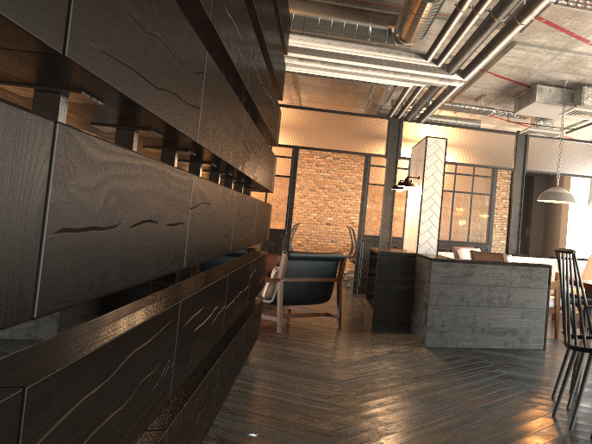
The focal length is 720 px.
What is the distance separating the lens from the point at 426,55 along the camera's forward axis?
6864mm

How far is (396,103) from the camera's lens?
9685mm

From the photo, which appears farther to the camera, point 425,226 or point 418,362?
point 425,226

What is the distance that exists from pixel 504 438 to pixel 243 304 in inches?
68.3

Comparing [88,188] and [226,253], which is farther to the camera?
[226,253]

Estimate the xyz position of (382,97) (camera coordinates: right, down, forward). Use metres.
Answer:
(1.05, -1.60, 9.49)

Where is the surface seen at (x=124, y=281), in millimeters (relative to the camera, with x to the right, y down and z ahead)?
(-333, 123, 1742)

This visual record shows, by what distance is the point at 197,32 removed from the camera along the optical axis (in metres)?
2.65

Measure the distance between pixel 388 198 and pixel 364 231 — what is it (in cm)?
119

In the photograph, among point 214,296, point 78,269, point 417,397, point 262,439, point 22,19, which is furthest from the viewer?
point 417,397

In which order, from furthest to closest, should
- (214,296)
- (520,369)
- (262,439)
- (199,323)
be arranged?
(520,369), (262,439), (214,296), (199,323)

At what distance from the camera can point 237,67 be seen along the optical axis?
10.6 feet

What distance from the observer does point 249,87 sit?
3.75 meters

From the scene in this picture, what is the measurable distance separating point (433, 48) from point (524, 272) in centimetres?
227

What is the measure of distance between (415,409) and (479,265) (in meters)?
2.60

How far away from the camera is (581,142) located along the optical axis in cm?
1083

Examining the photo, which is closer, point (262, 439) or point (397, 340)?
point (262, 439)

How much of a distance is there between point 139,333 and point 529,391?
3.60 meters

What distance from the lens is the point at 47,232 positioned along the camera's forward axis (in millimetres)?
1256

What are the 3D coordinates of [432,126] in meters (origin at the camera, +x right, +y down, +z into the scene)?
(1.95, -1.45, 10.91)

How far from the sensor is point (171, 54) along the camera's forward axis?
1.95 meters

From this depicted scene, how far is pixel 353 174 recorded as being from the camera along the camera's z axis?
15699 millimetres

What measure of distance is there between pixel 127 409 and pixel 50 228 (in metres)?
0.76
